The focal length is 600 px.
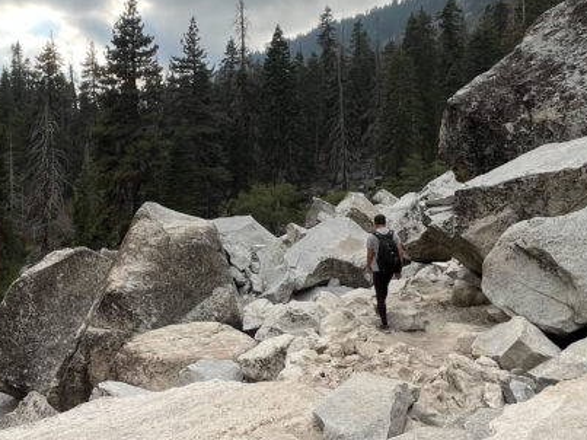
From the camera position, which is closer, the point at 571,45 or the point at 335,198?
the point at 571,45

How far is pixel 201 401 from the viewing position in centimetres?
718

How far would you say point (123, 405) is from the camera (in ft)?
25.3

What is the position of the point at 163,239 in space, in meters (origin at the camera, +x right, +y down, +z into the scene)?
(-2.79, 0.38, 12.42)

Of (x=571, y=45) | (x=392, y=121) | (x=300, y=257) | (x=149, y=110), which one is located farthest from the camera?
(x=392, y=121)

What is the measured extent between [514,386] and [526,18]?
5821 cm

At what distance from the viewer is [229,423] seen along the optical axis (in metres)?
6.42

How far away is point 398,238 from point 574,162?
12.3ft

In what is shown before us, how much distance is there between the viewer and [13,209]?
117ft

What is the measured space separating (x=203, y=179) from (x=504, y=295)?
105 feet

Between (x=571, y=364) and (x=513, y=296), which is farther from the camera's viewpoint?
(x=513, y=296)

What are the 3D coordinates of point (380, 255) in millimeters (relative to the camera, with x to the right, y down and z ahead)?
(1217, 474, 9208)

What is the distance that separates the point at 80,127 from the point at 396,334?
5841 cm

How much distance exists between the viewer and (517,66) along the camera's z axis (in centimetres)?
1278

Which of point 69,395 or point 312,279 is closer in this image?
point 69,395

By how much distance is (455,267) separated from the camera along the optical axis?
1169 centimetres

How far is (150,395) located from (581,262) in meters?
5.60

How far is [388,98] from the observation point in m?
55.6

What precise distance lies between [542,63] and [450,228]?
479 cm

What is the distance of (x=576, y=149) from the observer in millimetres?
9970

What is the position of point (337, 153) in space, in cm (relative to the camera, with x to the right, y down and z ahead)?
(379, -654, 5732)

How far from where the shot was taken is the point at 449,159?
13539mm

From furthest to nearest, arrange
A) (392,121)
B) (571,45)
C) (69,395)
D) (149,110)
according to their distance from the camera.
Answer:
(392,121) → (149,110) → (571,45) → (69,395)
